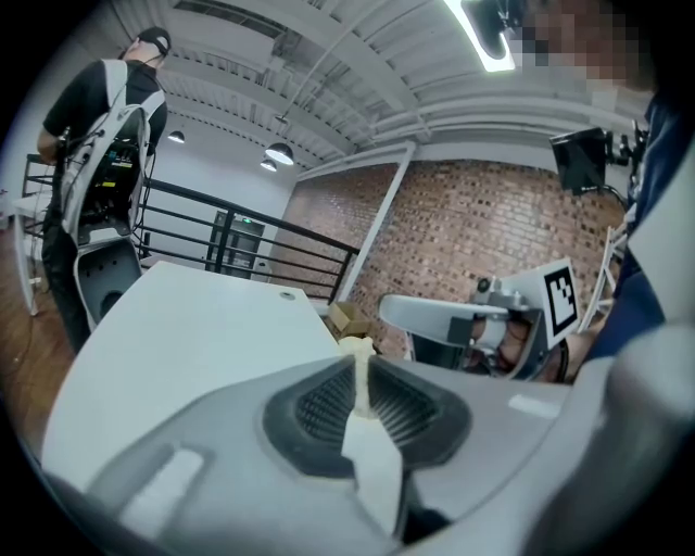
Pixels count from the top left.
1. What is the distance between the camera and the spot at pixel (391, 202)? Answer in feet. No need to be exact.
6
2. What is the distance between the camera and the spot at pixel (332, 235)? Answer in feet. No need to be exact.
9
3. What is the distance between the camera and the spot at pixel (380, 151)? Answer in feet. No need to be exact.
7
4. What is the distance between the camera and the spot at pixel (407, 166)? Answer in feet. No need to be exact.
6
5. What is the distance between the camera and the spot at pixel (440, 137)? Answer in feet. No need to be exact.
5
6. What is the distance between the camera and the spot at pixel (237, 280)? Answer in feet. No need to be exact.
2
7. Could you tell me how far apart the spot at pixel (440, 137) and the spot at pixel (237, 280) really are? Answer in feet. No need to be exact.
8
